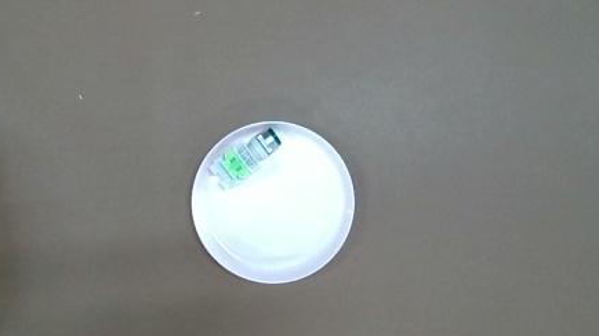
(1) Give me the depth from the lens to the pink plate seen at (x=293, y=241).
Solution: 62.2 cm
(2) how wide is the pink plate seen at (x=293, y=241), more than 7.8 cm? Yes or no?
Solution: yes
